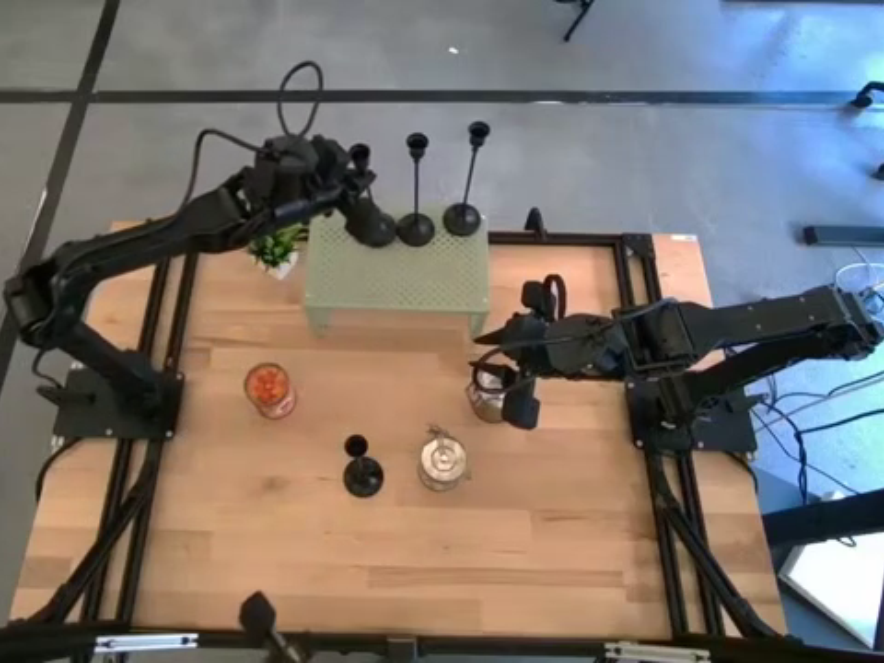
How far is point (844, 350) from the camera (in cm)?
68.2
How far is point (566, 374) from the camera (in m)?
0.711
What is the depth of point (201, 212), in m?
0.729
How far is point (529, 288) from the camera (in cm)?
76.0
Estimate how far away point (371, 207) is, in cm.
80.8
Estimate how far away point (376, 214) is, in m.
0.806
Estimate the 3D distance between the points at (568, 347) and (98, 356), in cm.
62.6
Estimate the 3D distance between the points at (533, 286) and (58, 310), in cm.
57.2
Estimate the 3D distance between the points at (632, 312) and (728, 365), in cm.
28.4
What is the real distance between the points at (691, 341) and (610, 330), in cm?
10.4
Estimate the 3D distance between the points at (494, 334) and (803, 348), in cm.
38.8
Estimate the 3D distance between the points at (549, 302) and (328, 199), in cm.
33.3
